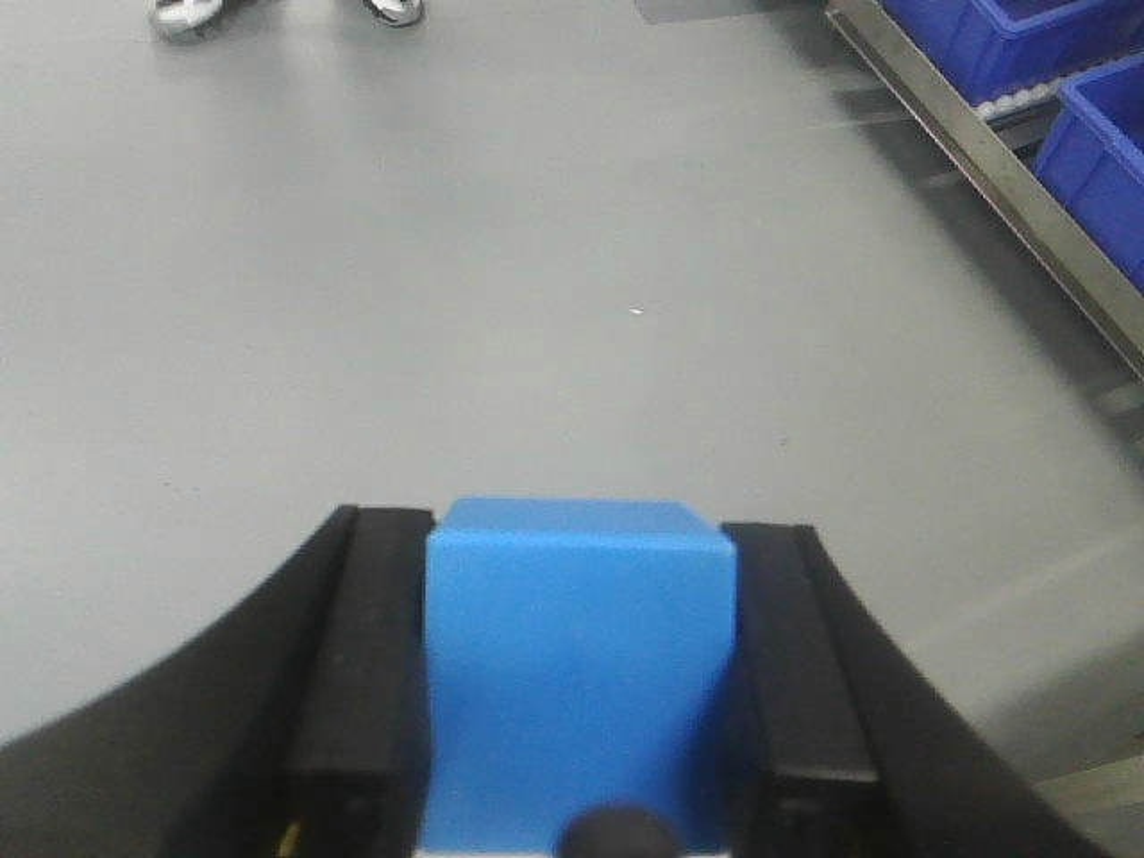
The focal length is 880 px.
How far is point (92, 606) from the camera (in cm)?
103.1
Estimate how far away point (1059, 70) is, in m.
1.41
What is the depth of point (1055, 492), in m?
1.30
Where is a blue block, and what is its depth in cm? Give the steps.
Pixel: (580, 662)
Opposite edges: (427, 675), (724, 681)
Span in pixels = √((724 - 427)² + (681 - 675)²) = 297 px
Actual span ≈ 3.9 cm
Distance = focal length × actual span / span in pixels = 880 × 3.9 / 297 = 11.6 cm
